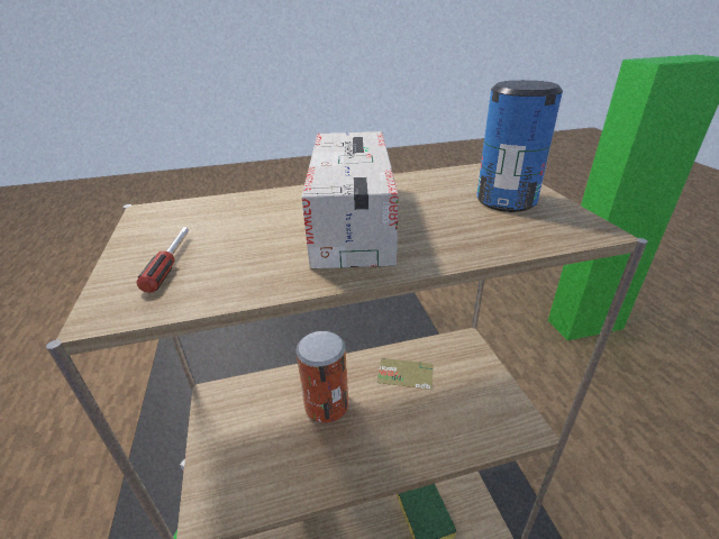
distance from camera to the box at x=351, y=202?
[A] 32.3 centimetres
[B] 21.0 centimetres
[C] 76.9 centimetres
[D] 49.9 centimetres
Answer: [A] 32.3 centimetres
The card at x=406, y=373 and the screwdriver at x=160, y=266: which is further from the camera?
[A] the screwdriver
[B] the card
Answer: [B] the card
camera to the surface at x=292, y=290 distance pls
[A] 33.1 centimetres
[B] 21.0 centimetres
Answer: [A] 33.1 centimetres
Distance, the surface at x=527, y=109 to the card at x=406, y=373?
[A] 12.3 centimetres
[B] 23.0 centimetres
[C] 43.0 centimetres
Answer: [C] 43.0 centimetres
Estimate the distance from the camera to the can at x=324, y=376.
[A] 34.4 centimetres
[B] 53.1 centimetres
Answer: [B] 53.1 centimetres
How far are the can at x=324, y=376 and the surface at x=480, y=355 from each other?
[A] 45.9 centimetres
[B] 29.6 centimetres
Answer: [B] 29.6 centimetres
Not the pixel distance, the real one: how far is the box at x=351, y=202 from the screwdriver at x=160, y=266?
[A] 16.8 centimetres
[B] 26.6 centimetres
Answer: [A] 16.8 centimetres
